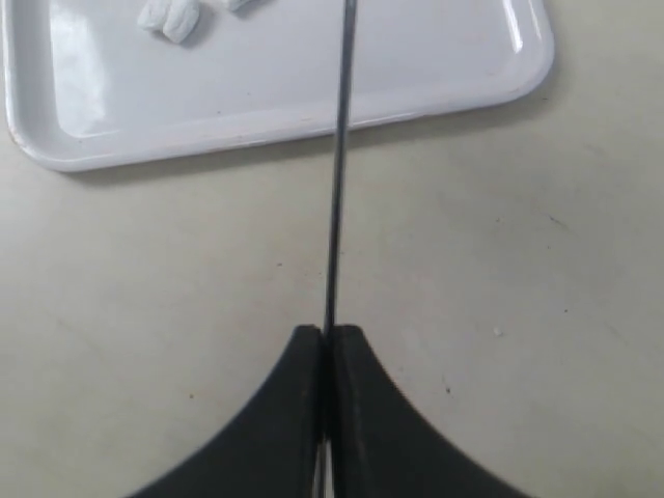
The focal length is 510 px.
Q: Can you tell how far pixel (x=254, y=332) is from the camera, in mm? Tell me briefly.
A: 231 millimetres.
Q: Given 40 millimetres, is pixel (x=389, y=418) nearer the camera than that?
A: No
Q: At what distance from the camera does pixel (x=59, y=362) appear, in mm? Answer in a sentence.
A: I'd estimate 229 millimetres.
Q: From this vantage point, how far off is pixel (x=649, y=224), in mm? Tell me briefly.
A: Approximately 240 millimetres.
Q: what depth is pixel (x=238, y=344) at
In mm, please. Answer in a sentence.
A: It's 230 millimetres away.
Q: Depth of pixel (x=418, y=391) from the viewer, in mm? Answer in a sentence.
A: I'd estimate 225 millimetres.
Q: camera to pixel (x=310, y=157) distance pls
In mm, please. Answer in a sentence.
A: I'd say 248 millimetres.
